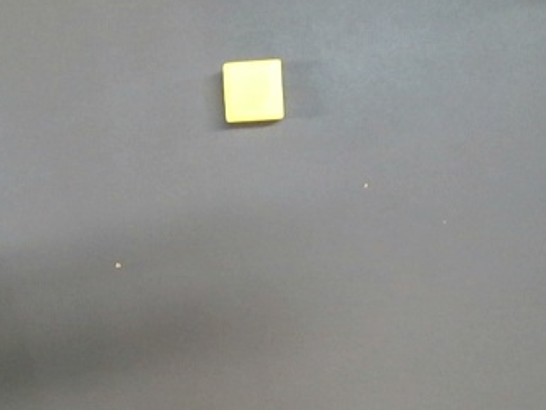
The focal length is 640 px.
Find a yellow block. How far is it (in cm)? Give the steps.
Position in the image: (254, 97)
Edges: (251, 60), (255, 120)
Size in the image = sqrt((255 - 251)^2 + (120 - 60)^2) = 60 px
Actual size ≈ 5.1 cm
Distance = focal length * actual size / size in the image = 640 * 5.1 / 60 = 54.4 cm
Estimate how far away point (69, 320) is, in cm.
61.9
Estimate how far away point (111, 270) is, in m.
0.610
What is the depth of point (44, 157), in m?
0.594
